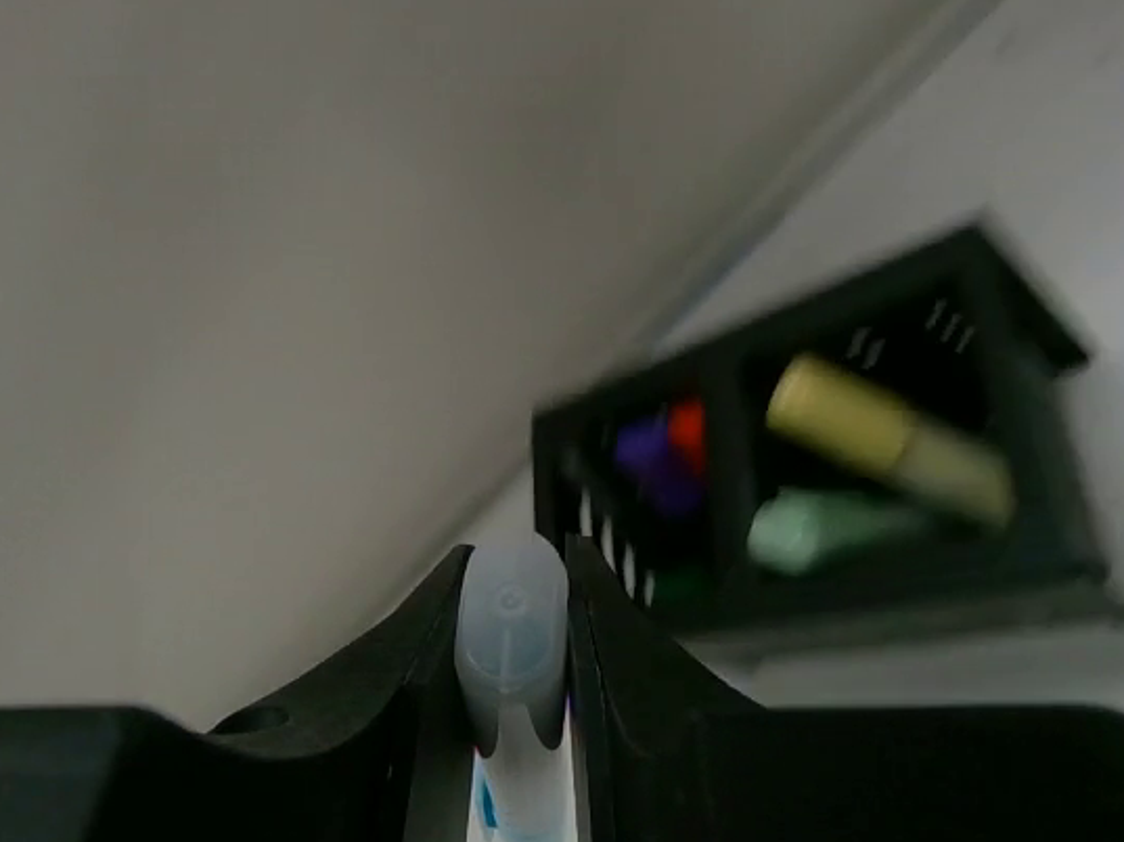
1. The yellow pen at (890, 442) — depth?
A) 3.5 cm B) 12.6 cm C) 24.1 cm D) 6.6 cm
C
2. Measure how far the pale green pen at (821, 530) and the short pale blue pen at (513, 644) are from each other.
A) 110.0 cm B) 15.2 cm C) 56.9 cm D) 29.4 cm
B
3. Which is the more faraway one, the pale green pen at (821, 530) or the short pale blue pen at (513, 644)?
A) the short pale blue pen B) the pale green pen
B
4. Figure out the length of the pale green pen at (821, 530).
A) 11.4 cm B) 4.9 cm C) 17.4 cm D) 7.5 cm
B
